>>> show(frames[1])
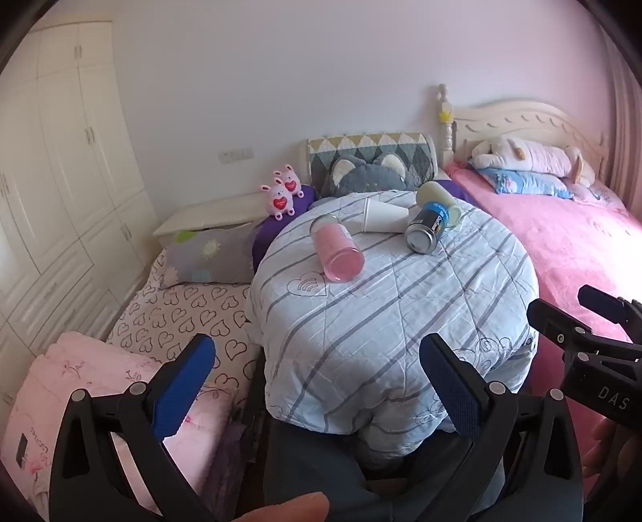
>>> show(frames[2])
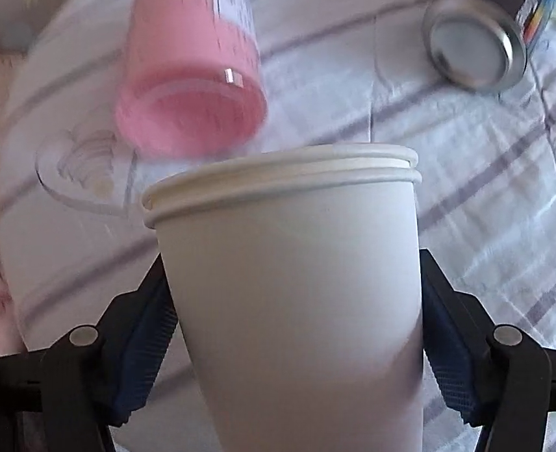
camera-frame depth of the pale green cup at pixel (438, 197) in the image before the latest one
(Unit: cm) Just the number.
48.5
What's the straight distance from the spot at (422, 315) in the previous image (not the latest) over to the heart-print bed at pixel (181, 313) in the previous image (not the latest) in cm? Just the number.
108.3
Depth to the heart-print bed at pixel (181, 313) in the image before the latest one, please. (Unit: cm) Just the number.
103.9
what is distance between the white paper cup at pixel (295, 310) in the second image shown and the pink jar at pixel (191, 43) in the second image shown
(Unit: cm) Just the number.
11.6
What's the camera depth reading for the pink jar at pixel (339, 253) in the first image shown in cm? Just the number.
37.8
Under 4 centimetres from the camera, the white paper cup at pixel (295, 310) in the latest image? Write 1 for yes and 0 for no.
0
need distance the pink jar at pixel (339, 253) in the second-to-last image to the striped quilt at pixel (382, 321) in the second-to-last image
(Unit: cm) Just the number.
12.2
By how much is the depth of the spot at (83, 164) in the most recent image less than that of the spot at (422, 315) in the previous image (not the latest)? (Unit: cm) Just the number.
12.8
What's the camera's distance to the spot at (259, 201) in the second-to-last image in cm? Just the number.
149.4
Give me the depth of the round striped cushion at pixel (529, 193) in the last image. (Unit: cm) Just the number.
17.6
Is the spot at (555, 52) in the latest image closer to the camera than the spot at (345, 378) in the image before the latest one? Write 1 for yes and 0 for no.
1
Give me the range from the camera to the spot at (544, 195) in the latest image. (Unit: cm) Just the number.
17.5
